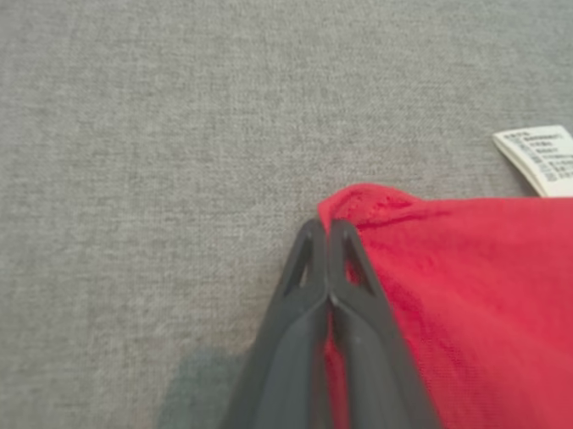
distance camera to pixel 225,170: 10.8 cm
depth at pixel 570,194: 10.9 cm
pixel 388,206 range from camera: 10.6 cm
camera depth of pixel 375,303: 7.6 cm
